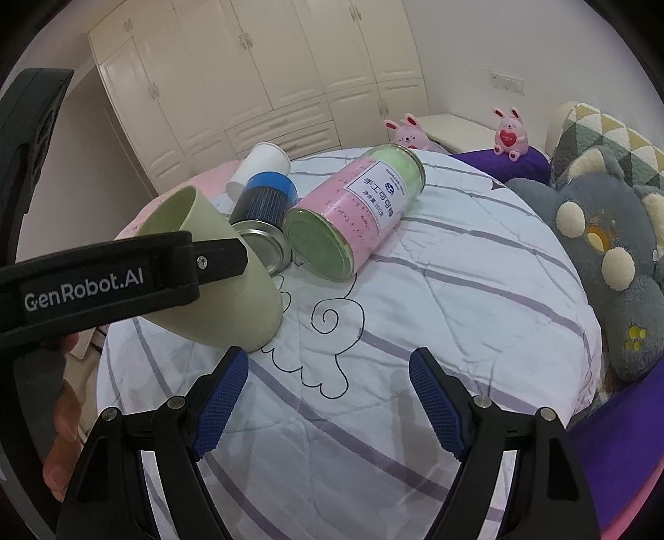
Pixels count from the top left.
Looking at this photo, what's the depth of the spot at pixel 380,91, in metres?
1.463 metres
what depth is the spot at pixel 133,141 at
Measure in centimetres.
138.0 centimetres
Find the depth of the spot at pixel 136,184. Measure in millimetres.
2540 millimetres
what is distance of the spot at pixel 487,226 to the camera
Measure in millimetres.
191 millimetres
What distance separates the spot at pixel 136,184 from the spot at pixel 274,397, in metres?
3.774 metres
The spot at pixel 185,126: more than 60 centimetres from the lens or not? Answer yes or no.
yes
